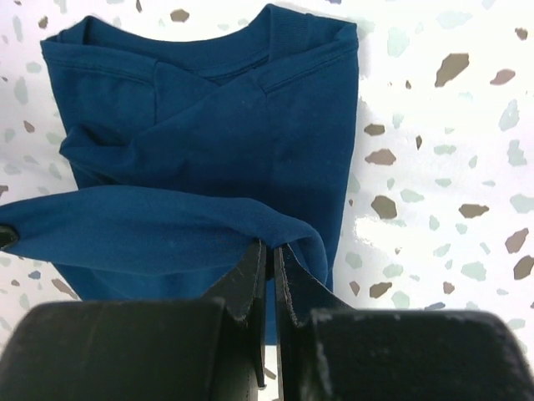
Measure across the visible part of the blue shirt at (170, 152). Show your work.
Actual span ≈ 22.3 cm
Endpoints: (63, 155), (352, 148)
Span in the image = √((352 - 63)² + (155 - 148)²) = 289 px
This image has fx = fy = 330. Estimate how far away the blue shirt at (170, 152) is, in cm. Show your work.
Distance from the camera = focal length × actual span / span in the image = 330 × 22.3 / 289 = 25.5 cm
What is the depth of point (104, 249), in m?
0.182
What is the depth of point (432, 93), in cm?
21.7
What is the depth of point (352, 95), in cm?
21.4
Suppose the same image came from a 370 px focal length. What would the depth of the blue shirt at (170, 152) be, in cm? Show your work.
Distance from the camera = focal length × actual span / span in the image = 370 × 22.3 / 289 = 28.6 cm
